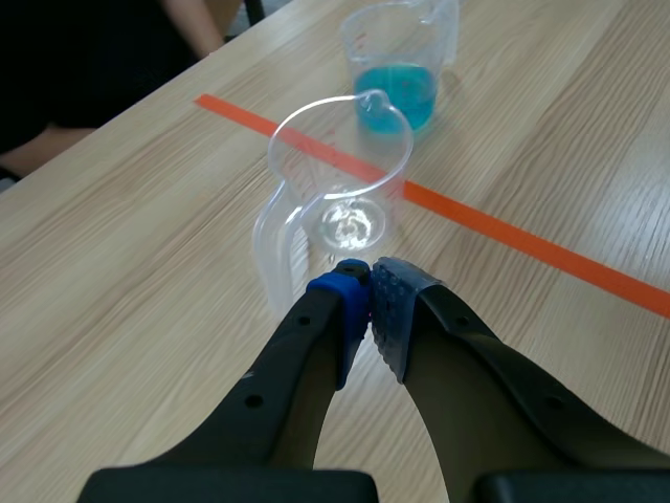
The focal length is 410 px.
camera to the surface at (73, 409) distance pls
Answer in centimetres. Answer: 26.9 centimetres
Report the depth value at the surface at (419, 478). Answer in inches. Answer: 8.9 inches
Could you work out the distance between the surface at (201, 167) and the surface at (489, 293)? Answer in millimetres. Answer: 283 millimetres
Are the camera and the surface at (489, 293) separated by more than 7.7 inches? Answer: yes
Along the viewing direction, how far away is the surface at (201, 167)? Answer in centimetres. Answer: 39.4 centimetres
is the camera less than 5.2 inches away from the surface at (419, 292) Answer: yes
